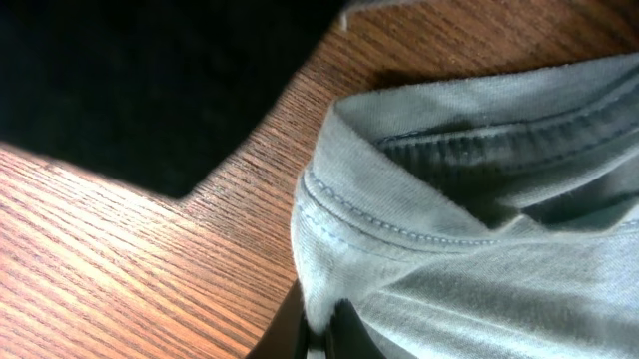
[request] How far is it from the point at x=512, y=169 over to the point at x=231, y=16, in meters? Roughly is fine.
[reply] 0.08m
[request] Check whether the distance from the camera to the point at x=324, y=87 exceeds 0.04m. (Y/N)
[reply] Y
[request] The point at x=231, y=16 is how far from the camera, in meters? Roughly is fine.
[reply] 0.07m
